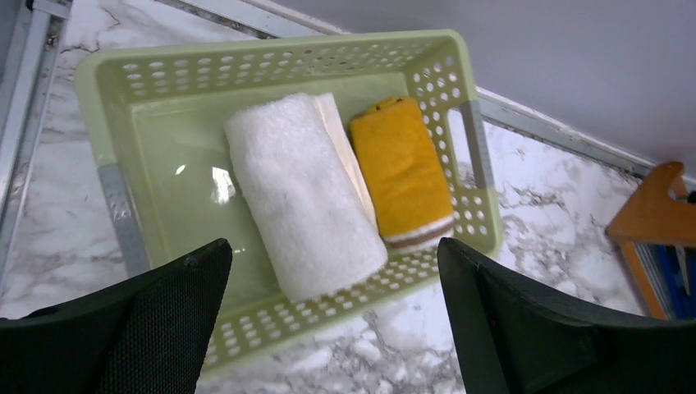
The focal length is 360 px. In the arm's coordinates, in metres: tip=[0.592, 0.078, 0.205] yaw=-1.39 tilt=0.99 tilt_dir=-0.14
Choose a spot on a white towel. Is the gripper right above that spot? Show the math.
White towel: pixel (299, 214)
Spot straight below the gripper: (260, 231)
Offset right in the image ≈ 0.026 m
Offset up in the image ≈ 0.014 m
Image right, in the arm's axes = (cos(yaw), sin(yaw)) = (cos(-1.39), sin(-1.39)) = (0.180, -0.984)
Image up, in the arm's axes = (-sin(yaw), cos(yaw)) = (0.984, 0.180)
Move = offset right · image right + offset up · image up = 0.026 · (0.180, -0.984) + 0.014 · (0.984, 0.180) = (0.018, -0.023) m
New position = tip + move = (0.592, 0.078) + (0.018, -0.023) = (0.610, 0.055) m
Distance to move = √(0.018² + (-0.023)²) = 0.029 m
Lined up (within 0.02 m)? 0.029 ≥ 0.02, so no
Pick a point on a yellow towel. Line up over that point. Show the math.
Yellow towel: pixel (401, 176)
Spot straight below the gripper: (260, 231)
Offset right in the image ≈ 0.124 m
Offset up in the image ≈ 0.049 m
Image right, in the arm's axes = (cos(yaw), sin(yaw)) = (cos(-1.39), sin(-1.39)) = (0.180, -0.984)
Image up, in the arm's axes = (-sin(yaw), cos(yaw)) = (0.984, 0.180)
Move = offset right · image right + offset up · image up = 0.124 · (0.180, -0.984) + 0.049 · (0.984, 0.180) = (0.071, -0.113) m
New position = tip + move = (0.592, 0.078) + (0.071, -0.113) = (0.663, -0.035) m
Distance to move = √(0.071² + (-0.113)²) = 0.133 m
Lined up before moving (within 0.02 m)? 0.133 ≥ 0.02, so no
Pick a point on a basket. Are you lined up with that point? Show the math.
Basket: pixel (246, 57)
Spot straight below the gripper: (260, 231)
Offset right in the image ≈ -0.017 m
Offset up in the image ≈ 0.125 m
Image right, in the arm's axes = (cos(yaw), sin(yaw)) = (cos(-1.39), sin(-1.39)) = (0.180, -0.984)
Image up, in the arm's axes = (-sin(yaw), cos(yaw)) = (0.984, 0.180)
Move = offset right · image right + offset up · image up = -0.017 · (0.180, -0.984) + 0.125 · (0.984, 0.180) = (0.120, 0.039) m
New position = tip + move = (0.592, 0.078) + (0.120, 0.039) = (0.712, 0.117) m
Distance to move = √(0.120² + 0.039²) = 0.126 m
Lined up (within 0.02 m)? 0.126 ≥ 0.02, so no
